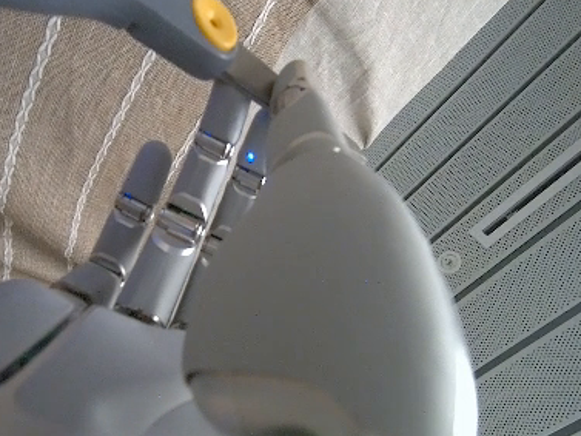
Question: What distance is point [444, 136] from the camera at?
Answer: ~4.5 ft

Question: How far from the camera would you say point [449, 211] is?
Answer: ~4.2 ft

Question: Estimate how far from the lens point [481, 139] is.
Answer: ~4.3 ft

Question: What distance is point [335, 50] from the camera at?
Answer: ~1.8 ft

Question: What is the distance between point [14, 230] and point [449, 211], measured point to point?
Answer: ~4.1 ft

